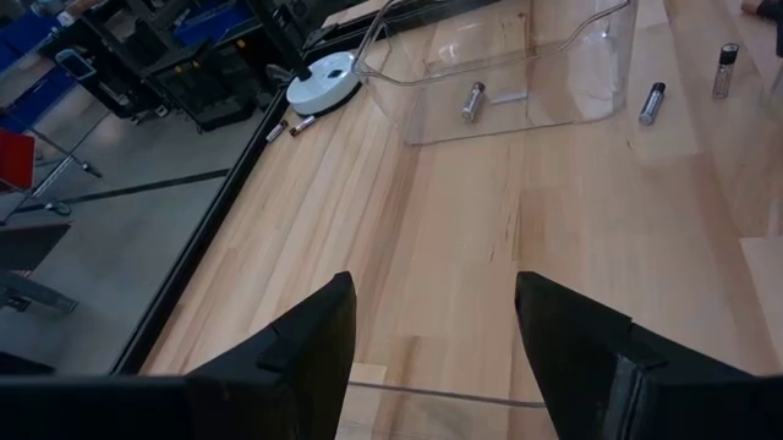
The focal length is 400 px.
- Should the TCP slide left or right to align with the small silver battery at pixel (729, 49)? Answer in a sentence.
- Horizontally, the small silver battery at pixel (729, 49) is offset from the gripper to the right.
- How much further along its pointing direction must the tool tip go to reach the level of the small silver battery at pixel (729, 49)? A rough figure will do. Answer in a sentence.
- The forward offset of the small silver battery at pixel (729, 49) from the gripper's fingertips along the gripper's pointing direction is 0.23 m.
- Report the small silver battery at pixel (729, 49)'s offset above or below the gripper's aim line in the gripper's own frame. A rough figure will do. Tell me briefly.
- Move the gripper 0.08 m up.
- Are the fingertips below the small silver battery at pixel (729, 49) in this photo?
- Yes.
